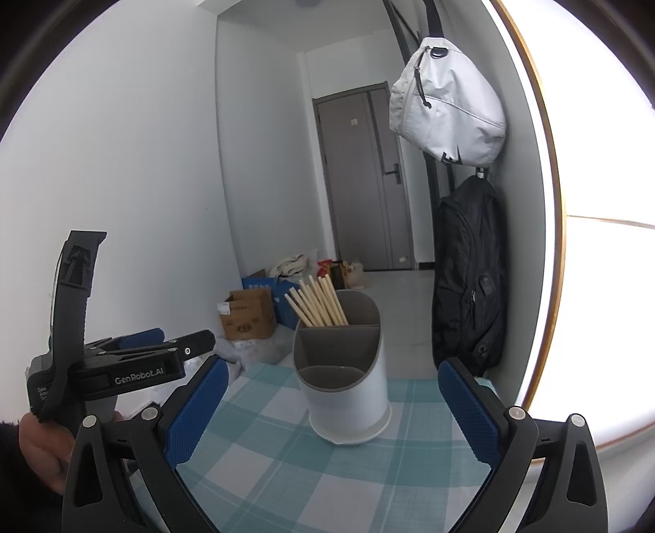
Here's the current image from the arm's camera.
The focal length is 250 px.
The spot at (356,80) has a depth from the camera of 2.01 m.
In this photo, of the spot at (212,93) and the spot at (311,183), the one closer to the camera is the spot at (212,93).
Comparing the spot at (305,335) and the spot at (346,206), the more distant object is the spot at (346,206).
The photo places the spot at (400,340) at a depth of 1.28 m.
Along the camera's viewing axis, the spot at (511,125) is 0.27 m out.
